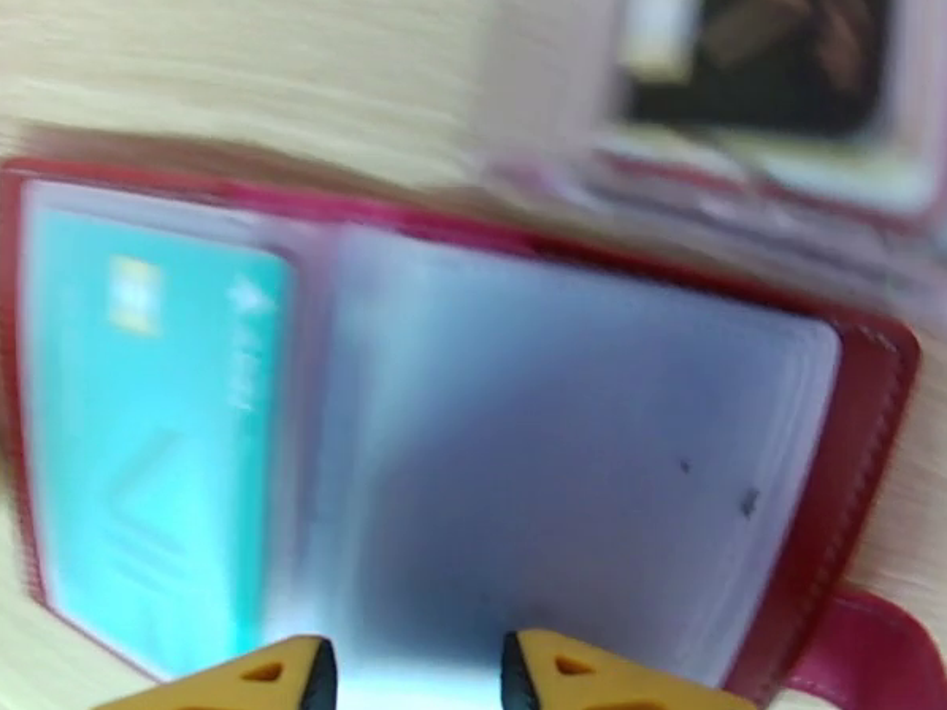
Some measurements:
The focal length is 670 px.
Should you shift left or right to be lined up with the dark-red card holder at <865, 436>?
Right.
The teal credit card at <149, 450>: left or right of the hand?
Left.
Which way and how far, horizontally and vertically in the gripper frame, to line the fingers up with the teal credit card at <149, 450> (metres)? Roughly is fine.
Left by 0.04 m; up by 0.02 m.
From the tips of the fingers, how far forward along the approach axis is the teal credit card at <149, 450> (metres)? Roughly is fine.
0.02 m.
